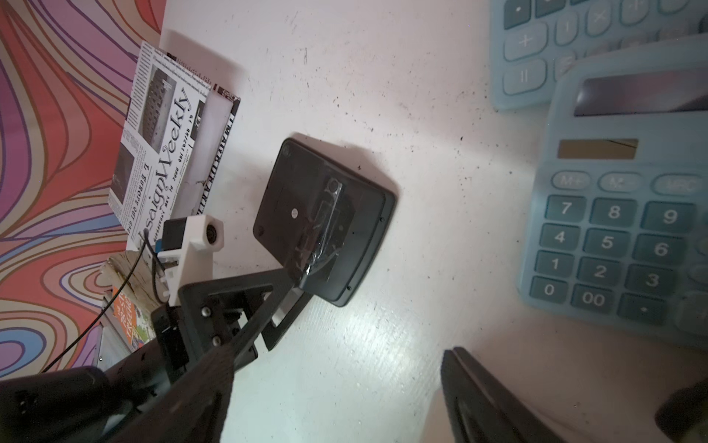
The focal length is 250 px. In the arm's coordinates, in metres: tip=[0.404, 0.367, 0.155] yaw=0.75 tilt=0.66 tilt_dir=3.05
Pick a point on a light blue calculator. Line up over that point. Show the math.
Light blue calculator: at (615, 257)
Spot straight below the gripper: (417, 285)
Gap right in the image ≈ 0.119 m
Gap up in the image ≈ 0.033 m
Image right, in the arm's axes = (cos(yaw), sin(yaw)) = (cos(0.75), sin(0.75)) = (0.732, 0.682)
Image up, in the arm's axes = (-sin(yaw), cos(yaw)) = (-0.682, 0.732)
Move = gap right × image right + gap up × image up = 0.119 × (0.732, 0.682) + 0.033 × (-0.682, 0.732) = (0.065, 0.105) m
New position = tip + move = (0.404, 0.367) + (0.065, 0.105) = (0.469, 0.472) m
Length of the move = √(0.065² + 0.105²) = 0.123 m
Lined up before the move (within 0.02 m)? 0.123 ≥ 0.02, so no
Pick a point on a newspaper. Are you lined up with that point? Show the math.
Newspaper: at (168, 96)
Spot straight below the gripper: (417, 285)
Gap right in the image ≈ -0.303 m
Gap up in the image ≈ 0.203 m
Image right, in the arm's axes = (cos(yaw), sin(yaw)) = (cos(0.75), sin(0.75)) = (0.732, 0.682)
Image up, in the arm's axes = (-sin(yaw), cos(yaw)) = (-0.682, 0.732)
Move = gap right × image right + gap up × image up = -0.303 × (0.732, 0.682) + 0.203 × (-0.682, 0.732) = (-0.360, -0.058) m
New position = tip + move = (0.404, 0.367) + (-0.360, -0.058) = (0.044, 0.309) m
Length of the move = √((-0.360)² + (-0.058)²) = 0.365 m
Lined up (within 0.02 m)? 0.365 ≥ 0.02, so no
